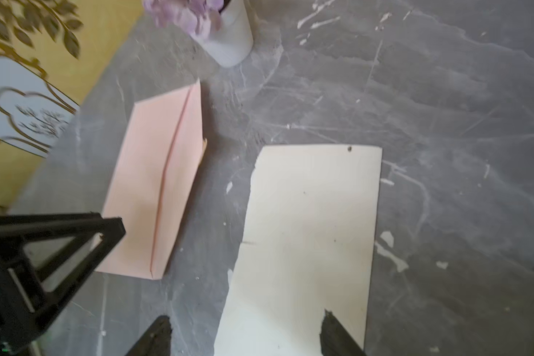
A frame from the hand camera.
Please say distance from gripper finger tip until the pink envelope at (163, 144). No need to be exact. 25 centimeters
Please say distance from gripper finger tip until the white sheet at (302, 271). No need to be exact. 10 centimeters
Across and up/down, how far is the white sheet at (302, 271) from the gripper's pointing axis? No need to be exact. right: 4 centimeters, down: 4 centimeters
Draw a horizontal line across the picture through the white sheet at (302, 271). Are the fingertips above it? no
